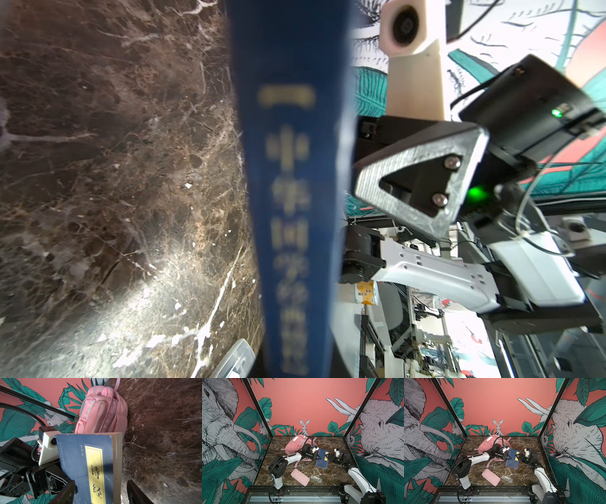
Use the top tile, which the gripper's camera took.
### how far away is the surface at (109, 223) from the camera in this shot
~17.3 centimetres.

### Quick one: depth of the surface at (544, 101)?
~14.9 centimetres.

### How far does the camera sit from the surface at (522, 248)?
~27.7 centimetres.

